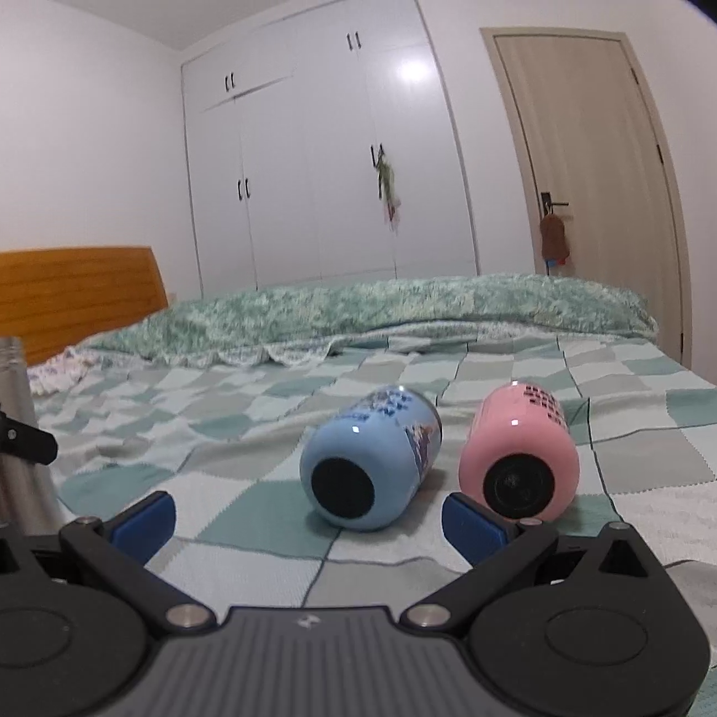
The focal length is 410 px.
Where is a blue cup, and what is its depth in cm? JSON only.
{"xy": [367, 460], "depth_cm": 25.5}
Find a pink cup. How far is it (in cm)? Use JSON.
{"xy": [519, 457], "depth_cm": 22.2}
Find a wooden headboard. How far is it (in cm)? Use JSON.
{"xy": [11, 299], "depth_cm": 132.2}
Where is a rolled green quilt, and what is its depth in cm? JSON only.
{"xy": [392, 309], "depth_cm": 98.4}
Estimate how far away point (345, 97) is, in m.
1.90
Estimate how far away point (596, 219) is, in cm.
157.4
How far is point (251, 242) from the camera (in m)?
2.39
